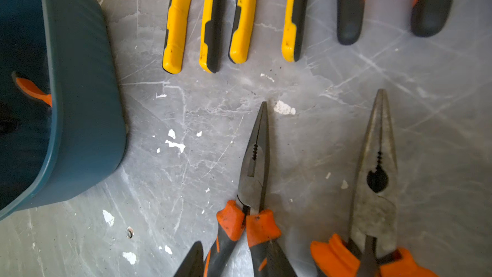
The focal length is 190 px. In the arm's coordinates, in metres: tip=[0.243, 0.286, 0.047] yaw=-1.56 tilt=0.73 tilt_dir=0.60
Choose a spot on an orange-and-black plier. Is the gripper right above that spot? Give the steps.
Orange-and-black plier: pixel (235, 217)
Spot straight below the gripper: (248, 237)
Error right in the image ≈ -0.010 m
Error up in the image ≈ 0.010 m
Image right, in the arm's axes = (cos(yaw), sin(yaw)) = (cos(-1.56), sin(-1.56)) = (0.011, -1.000)
Image up, in the arm's axes = (-sin(yaw), cos(yaw)) = (1.000, 0.011)
Move = error right × image right + error up × image up = -0.010 × (0.011, -1.000) + 0.010 × (1.000, 0.011) = (0.010, 0.010) m
Goal = tip + move = (0.243, 0.286) + (0.010, 0.010) = (0.253, 0.296) m
Length of the move = √(0.010² + 0.010²) = 0.014 m
Lined up (within 0.02 m)? 0.014 < 0.02, so yes
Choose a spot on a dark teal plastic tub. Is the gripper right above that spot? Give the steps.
Dark teal plastic tub: pixel (59, 21)
Spot straight below the gripper: (248, 237)
Error right in the image ≈ -0.146 m
Error up in the image ≈ 0.151 m
Image right, in the arm's axes = (cos(yaw), sin(yaw)) = (cos(-1.56), sin(-1.56)) = (0.011, -1.000)
Image up, in the arm's axes = (-sin(yaw), cos(yaw)) = (1.000, 0.011)
Move = error right × image right + error up × image up = -0.146 × (0.011, -1.000) + 0.151 × (1.000, 0.011) = (0.149, 0.148) m
Goal = tip + move = (0.243, 0.286) + (0.149, 0.148) = (0.392, 0.434) m
Length of the move = √(0.149² + 0.148²) = 0.210 m
Lined up (within 0.02 m)? 0.210 ≥ 0.02, so no
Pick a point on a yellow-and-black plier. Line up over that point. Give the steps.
Yellow-and-black plier: pixel (173, 20)
Spot straight below the gripper: (248, 237)
Error right in the image ≈ -0.068 m
Error up in the image ≈ 0.158 m
Image right, in the arm's axes = (cos(yaw), sin(yaw)) = (cos(-1.56), sin(-1.56)) = (0.011, -1.000)
Image up, in the arm's axes = (-sin(yaw), cos(yaw)) = (1.000, 0.011)
Move = error right × image right + error up × image up = -0.068 × (0.011, -1.000) + 0.158 × (1.000, 0.011) = (0.157, 0.070) m
Goal = tip + move = (0.243, 0.286) + (0.157, 0.070) = (0.400, 0.356) m
Length of the move = √(0.157² + 0.070²) = 0.172 m
Lined up before the move (within 0.02 m)? 0.172 ≥ 0.02, so no
